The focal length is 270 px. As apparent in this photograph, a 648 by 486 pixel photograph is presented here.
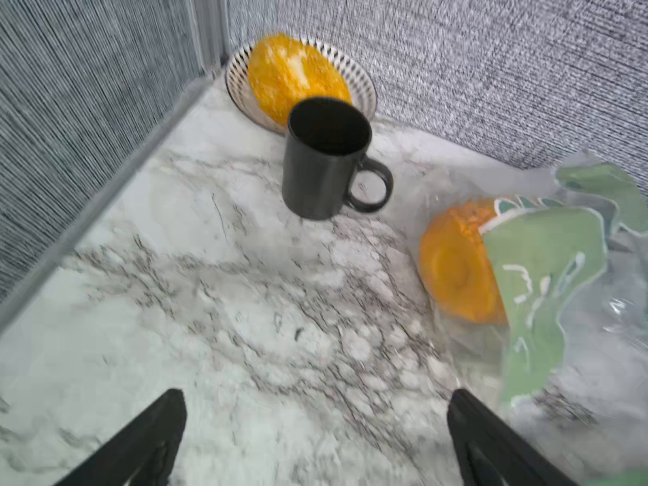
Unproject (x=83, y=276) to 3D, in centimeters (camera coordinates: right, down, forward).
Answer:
(-21.7, 2.8, 23.5)

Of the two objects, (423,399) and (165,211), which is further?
(165,211)

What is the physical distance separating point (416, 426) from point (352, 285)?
0.131m

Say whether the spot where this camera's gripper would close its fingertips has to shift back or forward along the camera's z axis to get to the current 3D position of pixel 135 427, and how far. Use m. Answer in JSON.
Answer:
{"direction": "back", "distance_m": 0.027}

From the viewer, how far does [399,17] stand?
383mm

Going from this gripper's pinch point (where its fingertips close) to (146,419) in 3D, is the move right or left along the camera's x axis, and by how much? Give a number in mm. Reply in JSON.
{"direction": "left", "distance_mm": 44}

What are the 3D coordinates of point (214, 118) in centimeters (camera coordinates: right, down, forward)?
(-14.1, -14.9, 34.4)

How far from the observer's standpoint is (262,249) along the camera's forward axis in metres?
0.284

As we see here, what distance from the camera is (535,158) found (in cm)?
48.3

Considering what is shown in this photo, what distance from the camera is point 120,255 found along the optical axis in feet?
0.819

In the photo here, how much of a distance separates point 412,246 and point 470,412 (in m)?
0.256

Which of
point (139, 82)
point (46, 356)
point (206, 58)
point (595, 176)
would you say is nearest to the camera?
point (46, 356)

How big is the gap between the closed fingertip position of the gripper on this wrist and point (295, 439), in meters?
0.161

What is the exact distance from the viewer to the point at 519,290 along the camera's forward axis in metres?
0.219

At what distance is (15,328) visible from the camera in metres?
0.208

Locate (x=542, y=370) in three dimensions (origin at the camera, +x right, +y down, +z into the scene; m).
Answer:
(0.193, 0.105, 0.247)

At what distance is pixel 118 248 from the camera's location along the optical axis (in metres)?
0.252

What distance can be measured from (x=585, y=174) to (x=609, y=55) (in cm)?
21.4

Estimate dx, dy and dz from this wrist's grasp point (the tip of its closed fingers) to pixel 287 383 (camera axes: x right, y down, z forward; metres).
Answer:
(-0.028, 0.064, 0.142)

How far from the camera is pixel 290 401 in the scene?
231mm

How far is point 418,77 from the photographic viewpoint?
43.2 centimetres

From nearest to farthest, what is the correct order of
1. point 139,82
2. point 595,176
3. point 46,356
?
point 46,356 < point 595,176 < point 139,82

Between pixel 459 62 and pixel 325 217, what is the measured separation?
0.307 m

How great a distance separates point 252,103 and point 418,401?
377 mm

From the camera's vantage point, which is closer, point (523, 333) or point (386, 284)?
point (523, 333)

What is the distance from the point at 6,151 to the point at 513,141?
658mm

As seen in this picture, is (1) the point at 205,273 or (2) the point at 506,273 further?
(1) the point at 205,273
